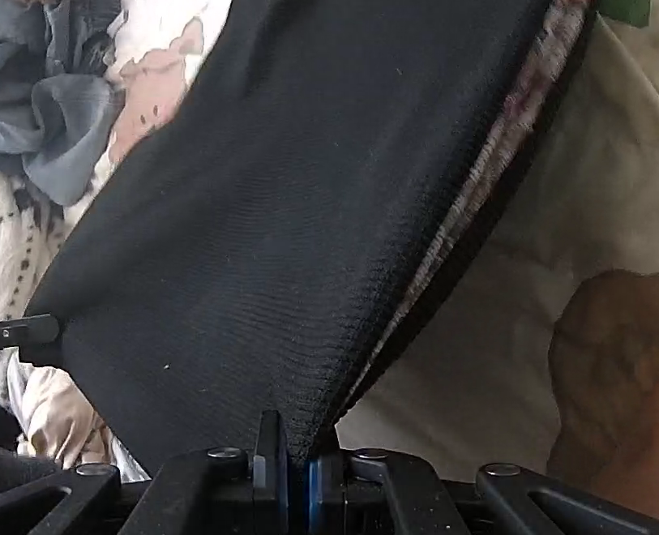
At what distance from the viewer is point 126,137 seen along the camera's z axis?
639 millimetres

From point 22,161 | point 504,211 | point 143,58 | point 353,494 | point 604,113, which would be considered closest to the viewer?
point 353,494

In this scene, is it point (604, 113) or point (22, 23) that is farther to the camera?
point (22, 23)

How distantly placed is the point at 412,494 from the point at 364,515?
0.036 ft

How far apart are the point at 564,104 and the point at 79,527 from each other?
23.0 centimetres

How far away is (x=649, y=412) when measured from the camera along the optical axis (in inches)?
7.86

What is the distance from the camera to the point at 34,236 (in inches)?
29.99

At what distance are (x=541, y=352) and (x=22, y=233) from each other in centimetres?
72.3

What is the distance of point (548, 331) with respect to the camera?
0.791 feet

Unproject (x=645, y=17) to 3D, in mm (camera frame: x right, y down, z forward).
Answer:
(125, -98, 201)

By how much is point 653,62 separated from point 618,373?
0.121 m

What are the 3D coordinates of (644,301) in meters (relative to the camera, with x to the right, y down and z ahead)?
(0.120, 0.012, 0.209)

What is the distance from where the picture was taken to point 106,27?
670 mm

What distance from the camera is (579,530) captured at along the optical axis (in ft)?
0.251

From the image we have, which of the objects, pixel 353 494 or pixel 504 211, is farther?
pixel 504 211

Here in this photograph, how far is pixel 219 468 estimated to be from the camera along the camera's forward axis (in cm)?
8.9

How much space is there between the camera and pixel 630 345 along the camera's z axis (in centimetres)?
21.3

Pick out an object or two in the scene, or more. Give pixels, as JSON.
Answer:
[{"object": "black garment", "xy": [345, 100]}]
